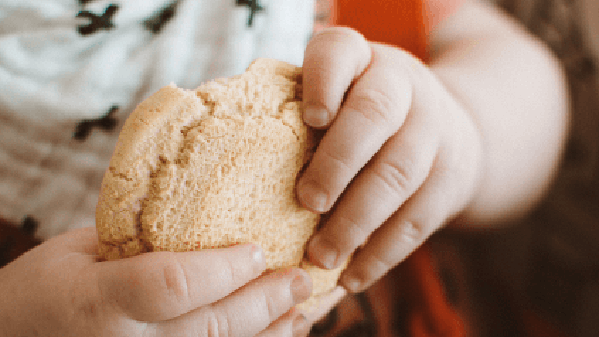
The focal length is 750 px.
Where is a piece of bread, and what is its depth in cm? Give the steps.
Location: (215, 173)
Edge pixels: (99, 196), (309, 156)
Size in the image = sqrt((309 - 99)^2 + (196 - 156)^2) = 214 px
Real size: about 5.6 cm
Distance from the camera = focal length * real size / size in the image = 750 * 5.6 / 214 = 19.6 cm
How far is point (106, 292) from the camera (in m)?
0.20
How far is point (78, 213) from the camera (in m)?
0.27
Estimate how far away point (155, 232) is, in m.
0.20
